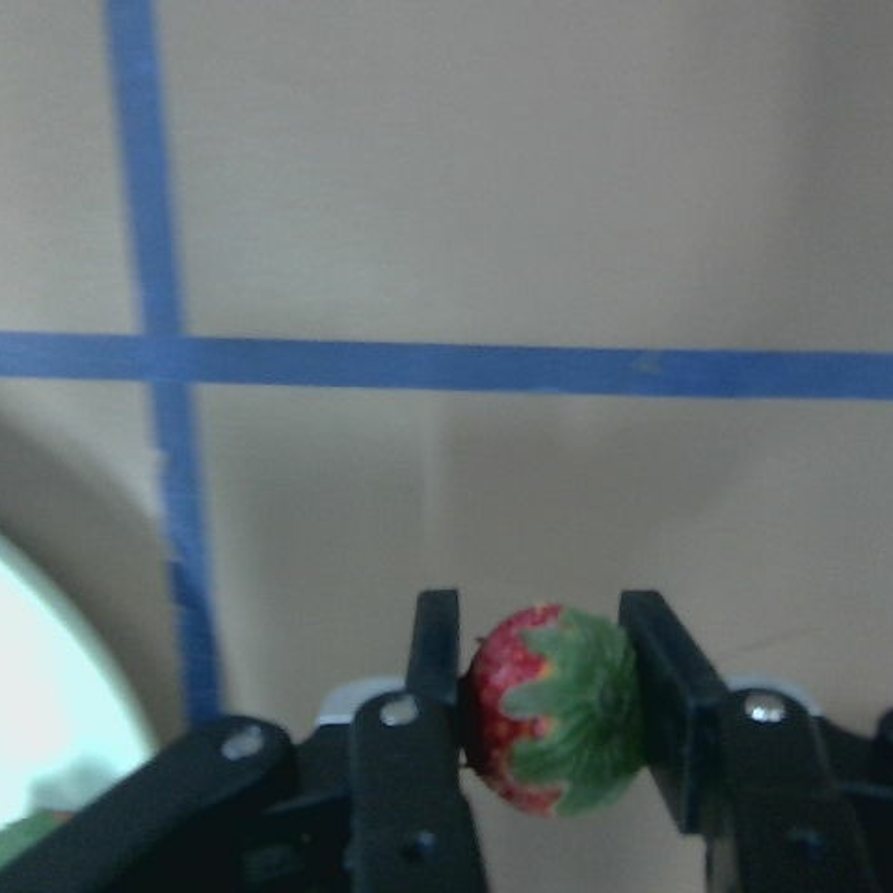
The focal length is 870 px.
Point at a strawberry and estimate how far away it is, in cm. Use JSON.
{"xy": [555, 707], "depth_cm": 12.7}
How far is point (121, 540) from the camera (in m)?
0.19
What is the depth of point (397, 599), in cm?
19.6
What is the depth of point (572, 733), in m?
0.13
